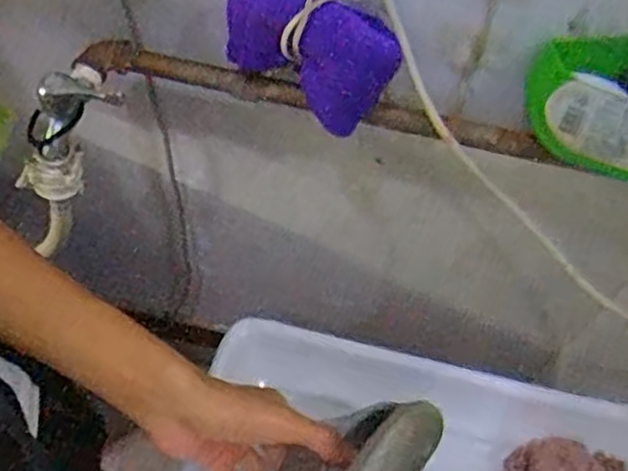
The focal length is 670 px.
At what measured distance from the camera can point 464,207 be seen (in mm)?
723

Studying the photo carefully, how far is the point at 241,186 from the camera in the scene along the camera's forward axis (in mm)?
828

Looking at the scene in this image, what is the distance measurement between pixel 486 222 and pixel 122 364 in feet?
1.471

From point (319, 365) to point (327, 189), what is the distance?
22.9cm

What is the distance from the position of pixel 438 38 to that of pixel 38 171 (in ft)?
1.125

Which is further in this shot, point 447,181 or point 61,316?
point 447,181

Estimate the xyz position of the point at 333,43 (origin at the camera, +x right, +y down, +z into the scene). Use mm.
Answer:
(15, -143, 488)

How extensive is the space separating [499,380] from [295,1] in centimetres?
36.8

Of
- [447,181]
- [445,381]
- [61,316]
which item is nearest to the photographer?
[61,316]

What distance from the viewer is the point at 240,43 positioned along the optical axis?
519 millimetres

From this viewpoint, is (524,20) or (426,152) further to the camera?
(426,152)

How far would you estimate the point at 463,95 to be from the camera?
22.42 inches

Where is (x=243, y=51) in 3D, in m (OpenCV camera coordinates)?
(-0.056, -0.147, 0.524)

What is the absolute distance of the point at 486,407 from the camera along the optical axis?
0.604 metres

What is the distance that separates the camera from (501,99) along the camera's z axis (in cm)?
56.2

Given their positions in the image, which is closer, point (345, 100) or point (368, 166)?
point (345, 100)

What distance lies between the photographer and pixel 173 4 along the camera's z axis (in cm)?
56.6

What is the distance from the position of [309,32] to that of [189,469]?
1.195 ft

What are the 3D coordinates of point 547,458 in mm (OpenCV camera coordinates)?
(188, 179, 550)

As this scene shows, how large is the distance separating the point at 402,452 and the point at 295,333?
198 millimetres

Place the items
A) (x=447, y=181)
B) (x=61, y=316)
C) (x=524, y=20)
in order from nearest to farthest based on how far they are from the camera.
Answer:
(x=61, y=316)
(x=524, y=20)
(x=447, y=181)

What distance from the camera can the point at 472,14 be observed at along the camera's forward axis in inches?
19.43

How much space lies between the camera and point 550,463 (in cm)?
54.7
